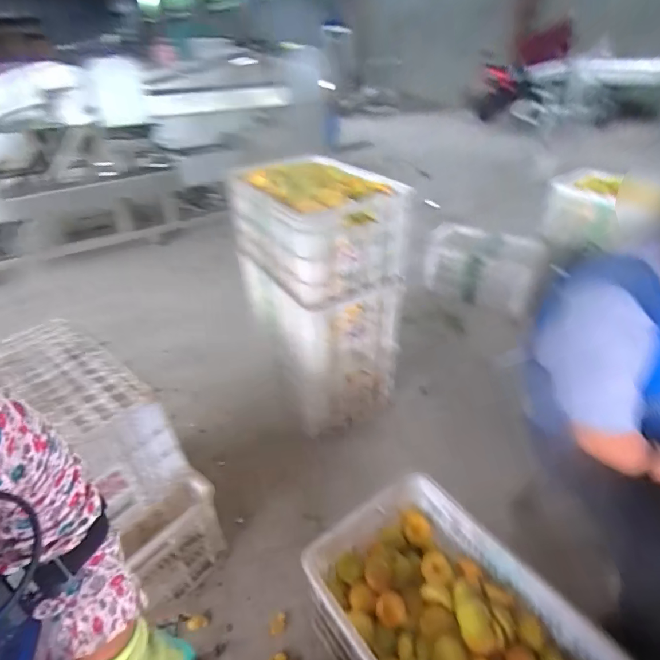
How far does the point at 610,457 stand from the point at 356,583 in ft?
1.985

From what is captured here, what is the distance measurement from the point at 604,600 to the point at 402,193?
3.637 feet

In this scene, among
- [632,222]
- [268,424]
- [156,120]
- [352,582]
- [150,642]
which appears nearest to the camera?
[150,642]

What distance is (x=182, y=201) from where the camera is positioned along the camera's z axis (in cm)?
260.1

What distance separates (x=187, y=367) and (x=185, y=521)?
891mm

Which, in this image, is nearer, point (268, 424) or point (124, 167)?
point (268, 424)

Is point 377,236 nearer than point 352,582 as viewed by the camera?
No

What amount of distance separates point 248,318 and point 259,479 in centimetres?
58.7

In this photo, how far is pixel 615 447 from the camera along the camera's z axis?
0.810m

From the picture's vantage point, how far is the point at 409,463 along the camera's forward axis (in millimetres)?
1252

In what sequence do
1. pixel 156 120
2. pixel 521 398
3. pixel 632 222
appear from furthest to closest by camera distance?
pixel 156 120 → pixel 632 222 → pixel 521 398

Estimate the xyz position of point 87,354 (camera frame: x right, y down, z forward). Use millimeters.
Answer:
(-566, 57, 954)

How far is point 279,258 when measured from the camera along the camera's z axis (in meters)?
1.134

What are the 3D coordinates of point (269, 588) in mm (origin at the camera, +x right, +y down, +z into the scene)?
(-152, 650, 1026)

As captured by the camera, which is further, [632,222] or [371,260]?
[632,222]

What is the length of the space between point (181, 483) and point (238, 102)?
7.063ft

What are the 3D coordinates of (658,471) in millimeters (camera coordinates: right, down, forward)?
(624, 268, 776)

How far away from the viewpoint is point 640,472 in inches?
31.02

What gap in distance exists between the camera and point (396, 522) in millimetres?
999

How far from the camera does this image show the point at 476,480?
3.707 ft

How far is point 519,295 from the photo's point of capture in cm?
217.2

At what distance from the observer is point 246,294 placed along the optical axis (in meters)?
1.545

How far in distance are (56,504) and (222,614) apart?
2.836 feet
